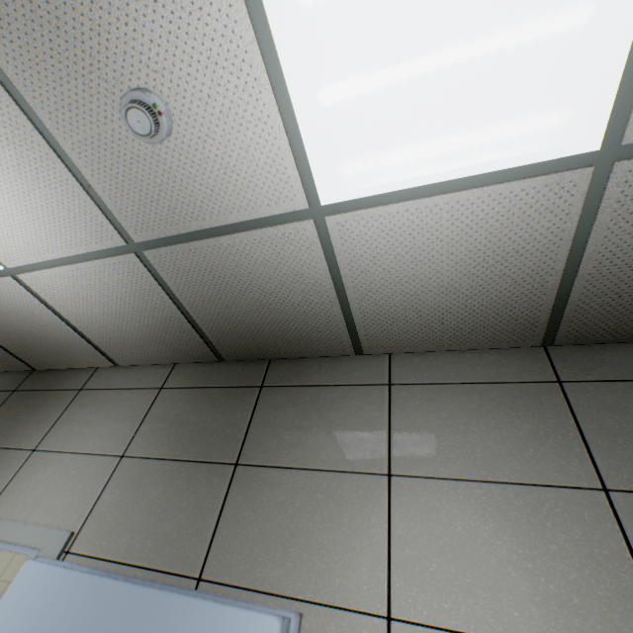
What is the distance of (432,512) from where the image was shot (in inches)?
51.9

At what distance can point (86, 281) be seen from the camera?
1901 mm

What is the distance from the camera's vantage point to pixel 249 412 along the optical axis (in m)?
1.93

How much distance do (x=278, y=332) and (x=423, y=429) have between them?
0.98 m

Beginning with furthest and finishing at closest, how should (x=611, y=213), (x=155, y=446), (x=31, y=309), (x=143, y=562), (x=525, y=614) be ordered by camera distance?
1. (x=31, y=309)
2. (x=155, y=446)
3. (x=143, y=562)
4. (x=611, y=213)
5. (x=525, y=614)

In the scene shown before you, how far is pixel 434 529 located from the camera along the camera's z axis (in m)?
1.28

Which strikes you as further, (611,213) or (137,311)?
(137,311)

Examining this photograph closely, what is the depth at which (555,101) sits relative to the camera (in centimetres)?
96

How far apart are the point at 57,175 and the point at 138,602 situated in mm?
1815

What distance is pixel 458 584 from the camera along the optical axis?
115cm

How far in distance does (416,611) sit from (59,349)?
293 centimetres

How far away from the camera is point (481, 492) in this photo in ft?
4.34

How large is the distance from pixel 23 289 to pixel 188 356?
1.11 m

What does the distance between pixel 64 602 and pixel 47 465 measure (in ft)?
3.45

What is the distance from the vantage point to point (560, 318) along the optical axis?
61.1 inches

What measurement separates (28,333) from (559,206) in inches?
135

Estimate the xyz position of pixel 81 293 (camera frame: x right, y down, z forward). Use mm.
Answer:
(-1478, -146, 1991)

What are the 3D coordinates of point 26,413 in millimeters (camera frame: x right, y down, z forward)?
(-2318, 778, 2527)

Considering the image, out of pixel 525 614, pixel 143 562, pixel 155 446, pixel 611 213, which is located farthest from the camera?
pixel 155 446

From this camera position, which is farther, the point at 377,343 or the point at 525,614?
the point at 377,343

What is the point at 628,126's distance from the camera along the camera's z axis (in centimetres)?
97

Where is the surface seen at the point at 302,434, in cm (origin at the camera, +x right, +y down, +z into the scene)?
(-8, 65, 173)
